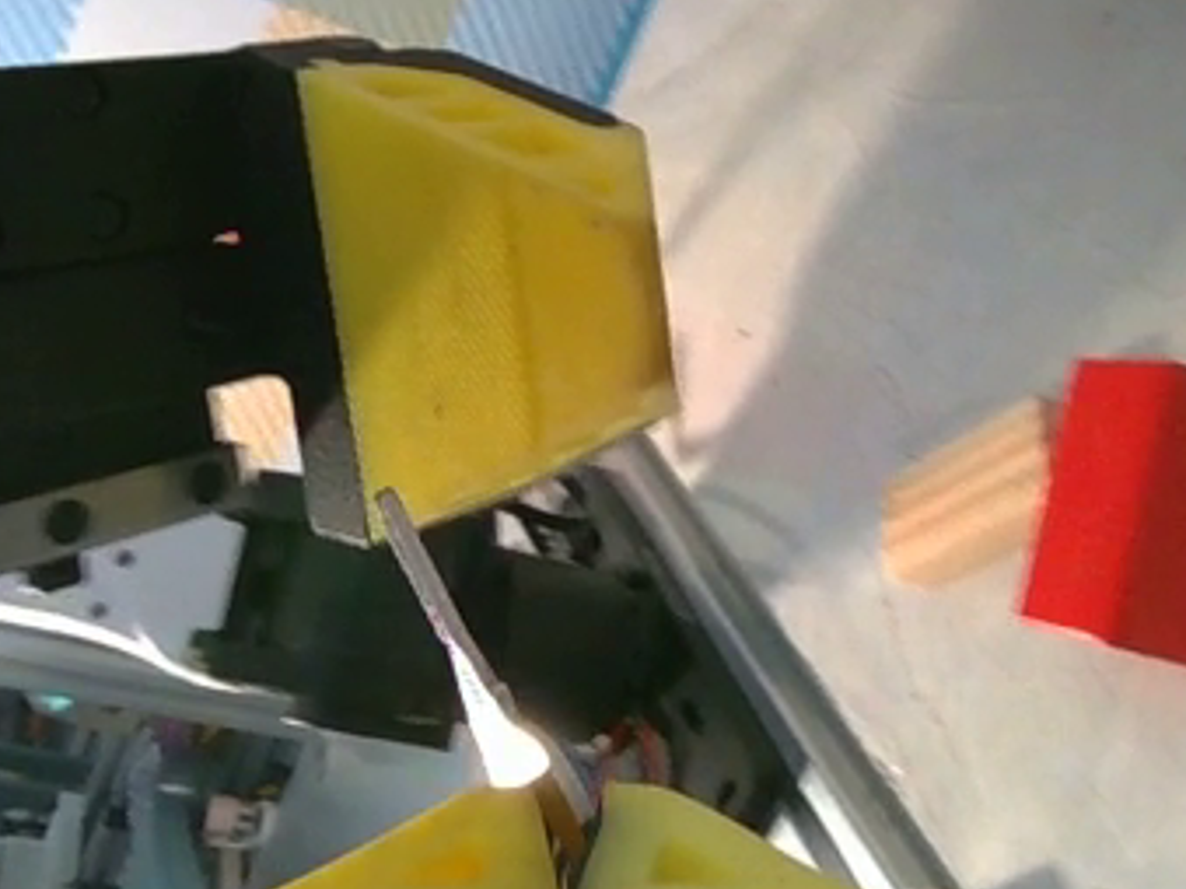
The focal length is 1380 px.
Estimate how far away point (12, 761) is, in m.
1.383
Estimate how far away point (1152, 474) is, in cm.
27.8
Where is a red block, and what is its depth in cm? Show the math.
Pixel: (1156, 453)
Edge pixels: (1114, 645), (1174, 364)
Span in the image = sqrt((1174 - 1114)^2 + (645 - 364)^2) = 287 px
Actual span: about 5.8 cm
Depth = focal length * actual span / span in the image = 1380 * 5.8 / 287 = 27.9 cm
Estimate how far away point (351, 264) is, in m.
0.162
